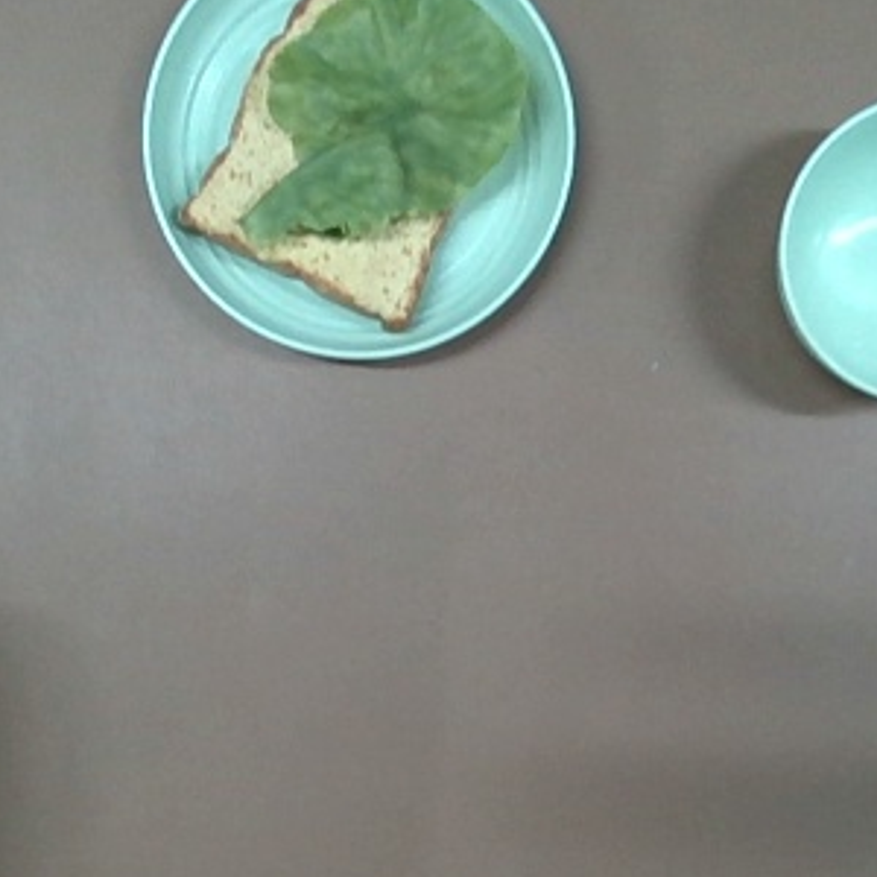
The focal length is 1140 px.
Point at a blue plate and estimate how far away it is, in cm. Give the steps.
Position in the image: (498, 235)
Endpoints: (144, 137), (574, 137)
Apparent size = 574 - 144 = 430 px
True size: about 20.1 cm
Depth = focal length * true size / apparent size = 1140 * 20.1 / 430 = 53.3 cm
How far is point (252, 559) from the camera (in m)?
0.560
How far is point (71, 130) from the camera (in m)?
0.542
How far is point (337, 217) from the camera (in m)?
0.511
